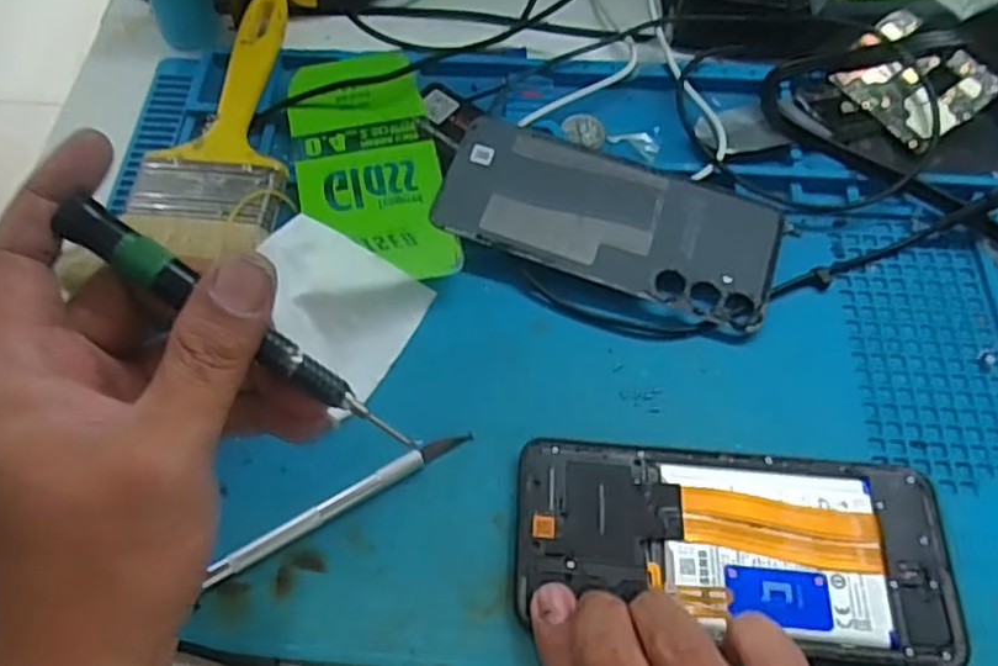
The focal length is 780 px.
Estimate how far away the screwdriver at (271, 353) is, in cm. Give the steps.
Edges: (54, 212), (414, 446)
Actual size across the line of sight: about 13.6 cm
Size in the image = sqrt((414 - 54)^2 + (446 - 212)^2) = 429 px
Depth = focal length * actual size / size in the image = 780 * 13.6 / 429 = 24.7 cm
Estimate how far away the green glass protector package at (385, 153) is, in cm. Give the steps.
Edges: (360, 55), (418, 279)
Actual size across the line of sight: about 11.7 cm
Size in the image = sqrt((418 - 360)^2 + (279 - 55)^2) = 231 px
Depth = focal length * actual size / size in the image = 780 * 11.7 / 231 = 39.5 cm
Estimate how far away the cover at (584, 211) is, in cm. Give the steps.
Edges: (447, 166), (772, 274)
Actual size across the line of sight: about 16.5 cm
Size in the image = sqrt((772 - 447)^2 + (274 - 166)^2) = 342 px
Depth = focal length * actual size / size in the image = 780 * 16.5 / 342 = 37.6 cm
